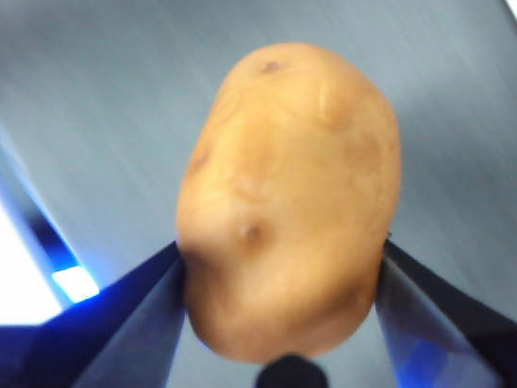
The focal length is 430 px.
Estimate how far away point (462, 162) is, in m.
0.357
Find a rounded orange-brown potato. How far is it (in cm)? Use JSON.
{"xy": [290, 188], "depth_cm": 9.3}
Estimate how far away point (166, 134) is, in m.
0.343
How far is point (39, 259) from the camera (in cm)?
32.0
